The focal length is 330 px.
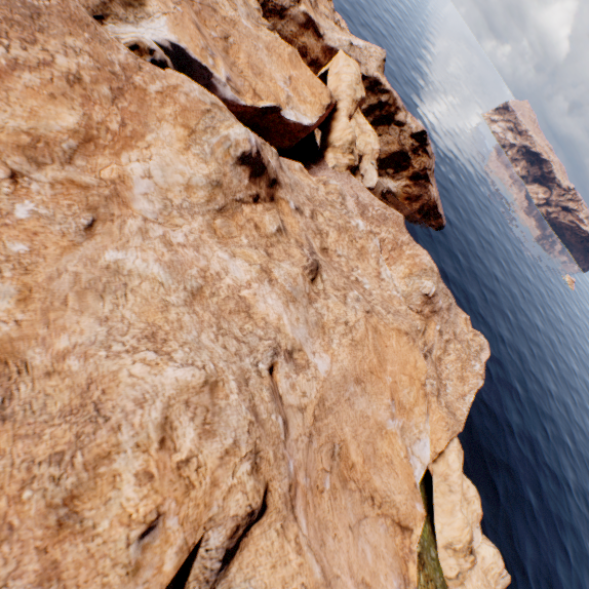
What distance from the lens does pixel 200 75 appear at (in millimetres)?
24121

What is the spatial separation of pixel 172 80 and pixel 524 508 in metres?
67.2

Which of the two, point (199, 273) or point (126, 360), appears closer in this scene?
point (126, 360)

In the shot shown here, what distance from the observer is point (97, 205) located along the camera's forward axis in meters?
15.3

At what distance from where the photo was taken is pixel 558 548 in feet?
165

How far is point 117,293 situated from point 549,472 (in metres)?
75.7

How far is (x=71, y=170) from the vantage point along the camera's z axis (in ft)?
49.5

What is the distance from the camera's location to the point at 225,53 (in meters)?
30.5

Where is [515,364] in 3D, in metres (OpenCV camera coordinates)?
(45.19, 14.46, 68.28)

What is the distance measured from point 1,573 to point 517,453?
65.9m

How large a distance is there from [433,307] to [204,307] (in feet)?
102

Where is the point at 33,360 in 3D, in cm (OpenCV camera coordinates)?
(-905, 229, 1107)

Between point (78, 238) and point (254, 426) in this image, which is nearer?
point (254, 426)

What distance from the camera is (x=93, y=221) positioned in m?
15.0

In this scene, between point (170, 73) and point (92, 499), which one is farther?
point (170, 73)

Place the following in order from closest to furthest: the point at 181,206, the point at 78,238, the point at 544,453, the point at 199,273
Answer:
the point at 78,238 < the point at 199,273 < the point at 181,206 < the point at 544,453

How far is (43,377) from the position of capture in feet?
35.7

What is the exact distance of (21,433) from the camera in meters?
9.95

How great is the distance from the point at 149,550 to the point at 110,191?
15.0 m

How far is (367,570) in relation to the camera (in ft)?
50.4

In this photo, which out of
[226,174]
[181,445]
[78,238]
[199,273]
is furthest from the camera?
[226,174]

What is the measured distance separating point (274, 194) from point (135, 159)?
31.6ft

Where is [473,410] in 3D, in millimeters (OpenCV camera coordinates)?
(27084, 17711, 50256)
